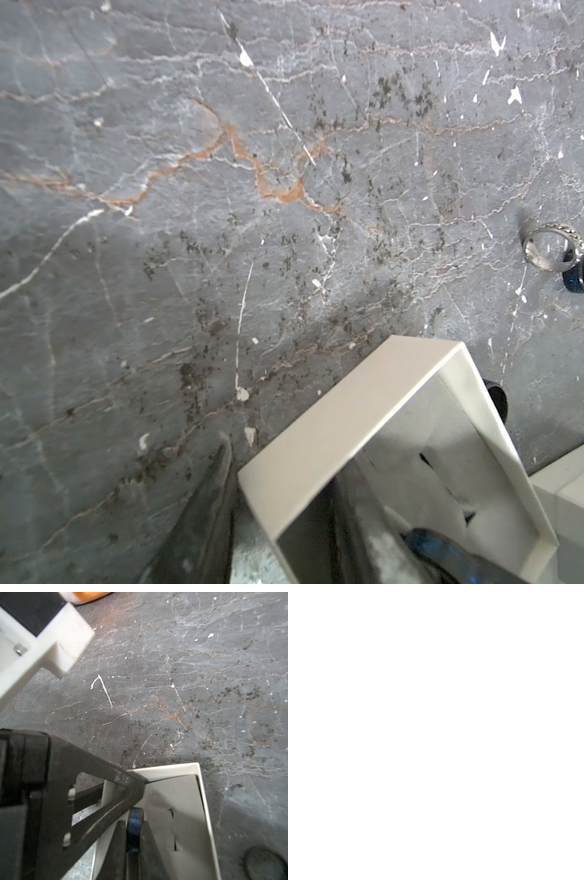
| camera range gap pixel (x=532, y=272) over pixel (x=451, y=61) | 1.2 inches. |
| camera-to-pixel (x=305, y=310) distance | 4.2 inches. |
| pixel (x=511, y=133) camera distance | 6.0 inches. |
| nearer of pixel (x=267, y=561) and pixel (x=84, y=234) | Pixel (x=84, y=234). |
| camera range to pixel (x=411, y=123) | 4.9 inches. |
